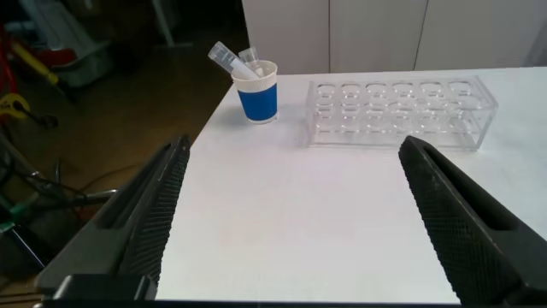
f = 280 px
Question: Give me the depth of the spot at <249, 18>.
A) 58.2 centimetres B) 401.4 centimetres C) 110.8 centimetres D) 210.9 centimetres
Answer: C) 110.8 centimetres

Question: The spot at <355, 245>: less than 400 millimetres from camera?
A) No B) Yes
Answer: B) Yes

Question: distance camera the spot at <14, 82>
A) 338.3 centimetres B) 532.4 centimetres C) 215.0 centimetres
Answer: C) 215.0 centimetres

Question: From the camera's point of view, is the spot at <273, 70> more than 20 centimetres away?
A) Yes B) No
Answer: A) Yes

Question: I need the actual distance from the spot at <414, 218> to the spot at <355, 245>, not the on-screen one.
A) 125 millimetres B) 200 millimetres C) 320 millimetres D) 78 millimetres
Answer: D) 78 millimetres

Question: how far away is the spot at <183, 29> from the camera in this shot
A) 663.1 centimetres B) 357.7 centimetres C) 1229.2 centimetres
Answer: B) 357.7 centimetres

